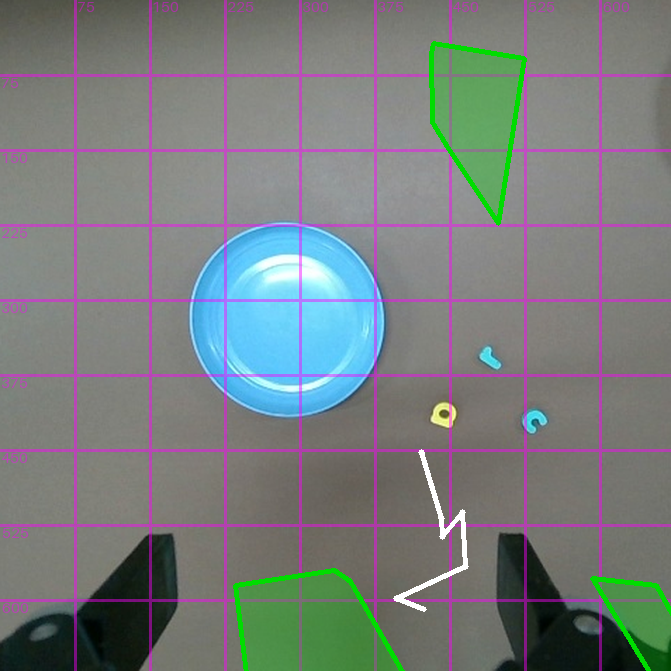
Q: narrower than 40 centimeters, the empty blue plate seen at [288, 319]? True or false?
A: True.
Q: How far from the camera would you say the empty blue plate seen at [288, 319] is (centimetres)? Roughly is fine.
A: 57 centimeters.
